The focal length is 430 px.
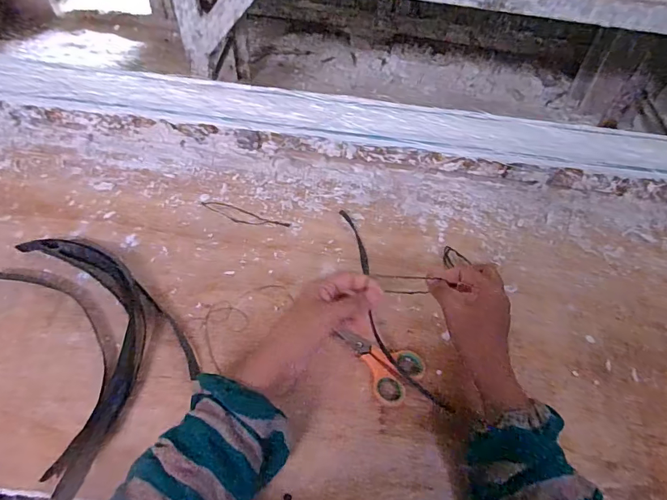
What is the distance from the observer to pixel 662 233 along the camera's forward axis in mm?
619

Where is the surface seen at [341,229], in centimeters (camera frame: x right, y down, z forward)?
(1.0, -2.7, 58.0)

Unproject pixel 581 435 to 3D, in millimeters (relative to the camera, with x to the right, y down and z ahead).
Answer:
(254, 191, 436)

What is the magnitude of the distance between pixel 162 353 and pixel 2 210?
0.31 metres

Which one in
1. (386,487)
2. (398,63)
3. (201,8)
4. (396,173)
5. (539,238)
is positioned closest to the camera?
(386,487)

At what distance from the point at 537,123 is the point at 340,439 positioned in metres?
0.56

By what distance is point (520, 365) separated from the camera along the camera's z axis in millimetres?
479

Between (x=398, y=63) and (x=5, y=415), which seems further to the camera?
(x=398, y=63)

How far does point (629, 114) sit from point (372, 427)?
7.376 feet

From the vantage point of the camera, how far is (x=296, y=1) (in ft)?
6.87

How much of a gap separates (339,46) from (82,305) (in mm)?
2091

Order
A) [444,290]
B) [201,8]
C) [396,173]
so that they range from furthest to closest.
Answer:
[201,8], [396,173], [444,290]

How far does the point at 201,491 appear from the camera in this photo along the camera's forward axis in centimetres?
34.2

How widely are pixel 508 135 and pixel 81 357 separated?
616 millimetres

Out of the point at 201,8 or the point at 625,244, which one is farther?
the point at 201,8

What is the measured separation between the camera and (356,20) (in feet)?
7.02

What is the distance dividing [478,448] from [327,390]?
0.15m

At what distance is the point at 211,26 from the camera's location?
4.612 ft

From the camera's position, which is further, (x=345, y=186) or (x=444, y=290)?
(x=345, y=186)

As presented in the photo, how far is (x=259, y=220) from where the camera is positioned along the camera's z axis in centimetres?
58.0

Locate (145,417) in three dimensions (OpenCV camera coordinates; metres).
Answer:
(-0.186, 0.166, 0.421)

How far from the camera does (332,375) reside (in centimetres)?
45.4

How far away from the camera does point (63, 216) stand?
56.2 centimetres
